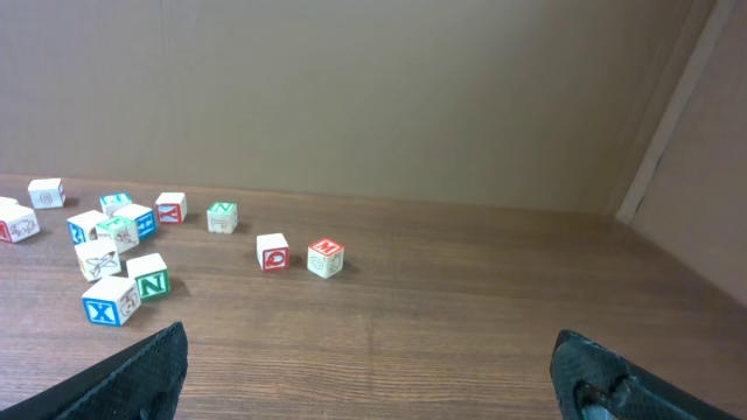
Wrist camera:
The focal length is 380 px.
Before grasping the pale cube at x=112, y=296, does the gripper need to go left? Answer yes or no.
Yes.
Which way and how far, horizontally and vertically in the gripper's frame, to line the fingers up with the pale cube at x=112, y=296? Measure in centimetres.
22.1 cm to the left / 13.0 cm down.
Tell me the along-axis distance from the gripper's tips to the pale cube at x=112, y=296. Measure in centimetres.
18.7 cm.
